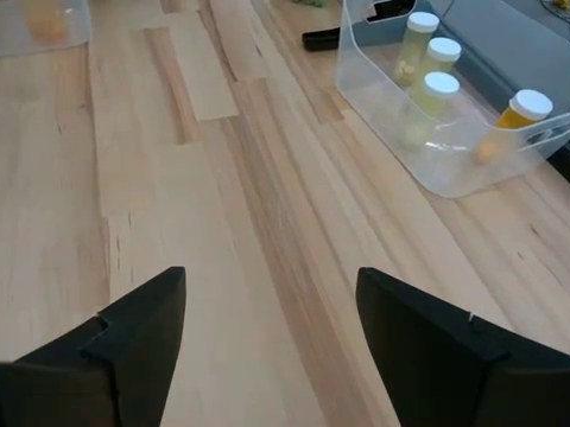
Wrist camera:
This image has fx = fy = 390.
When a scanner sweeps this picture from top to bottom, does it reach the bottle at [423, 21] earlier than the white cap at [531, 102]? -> Yes.
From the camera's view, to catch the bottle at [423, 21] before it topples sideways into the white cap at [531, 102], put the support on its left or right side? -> Right.
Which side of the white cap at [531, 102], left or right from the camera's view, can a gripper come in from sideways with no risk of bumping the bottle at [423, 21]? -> Right.
